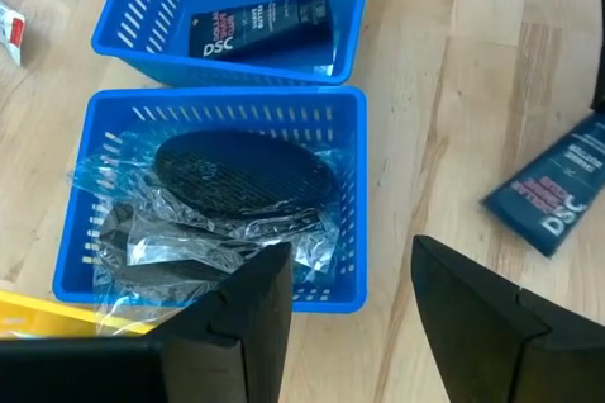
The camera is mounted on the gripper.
**Vertically, in the tool's frame, how far is it from the tool tip's line to the toothpaste tube located at (0, 18) (mm)? A rough figure will do.**
Up by 65 mm.

**Along the tool's pointing axis, how far past the tip is the dark tube located at (541, 202) (mm)? A rough figure will do.**
Approximately 112 mm.

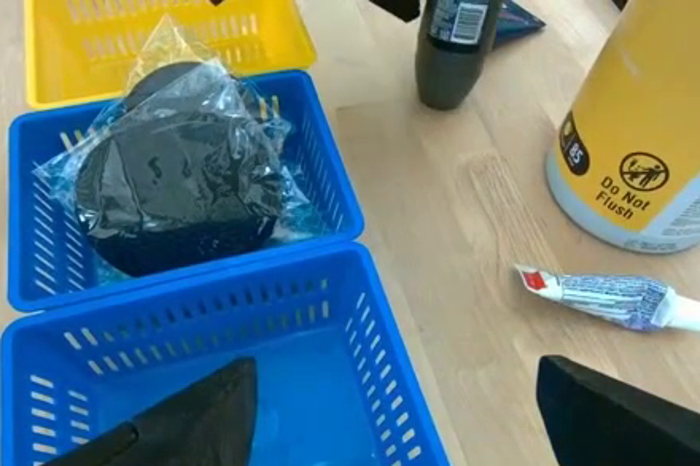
**Vertically, in the tool's frame, how far is it from the tool tip's line to the dark bottle (mm)? A rough figure will do.**
Up by 79 mm.

**Along the tool's pointing axis, how far past the tip is the dark bottle (mm)? A rough figure will do.**
Approximately 241 mm.

